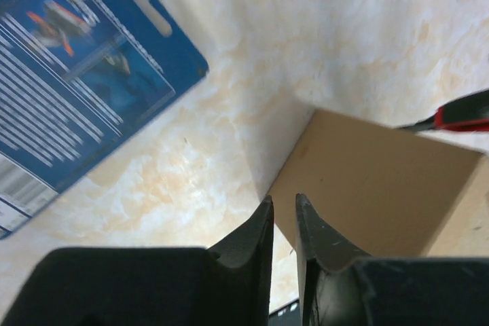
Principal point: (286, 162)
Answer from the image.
Q1. Express the white barcode label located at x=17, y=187's location in a fingertip-centered frame whose axes match the camera (x right, y down, z forward). Units: meters.
A1. (-0.185, -0.003, 0.051)

